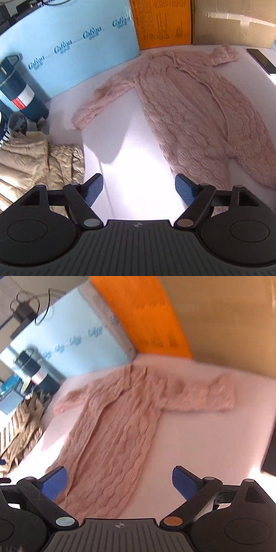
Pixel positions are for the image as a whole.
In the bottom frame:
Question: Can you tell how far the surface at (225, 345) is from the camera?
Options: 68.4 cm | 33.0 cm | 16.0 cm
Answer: 33.0 cm

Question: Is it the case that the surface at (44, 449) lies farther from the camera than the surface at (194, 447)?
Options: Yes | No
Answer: Yes

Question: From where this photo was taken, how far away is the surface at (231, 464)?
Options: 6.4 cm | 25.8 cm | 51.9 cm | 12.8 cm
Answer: 25.8 cm

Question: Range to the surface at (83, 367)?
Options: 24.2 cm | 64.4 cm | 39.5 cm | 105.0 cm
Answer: 64.4 cm

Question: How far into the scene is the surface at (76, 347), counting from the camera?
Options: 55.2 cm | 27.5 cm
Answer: 55.2 cm

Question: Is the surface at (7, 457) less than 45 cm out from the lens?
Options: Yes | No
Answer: No

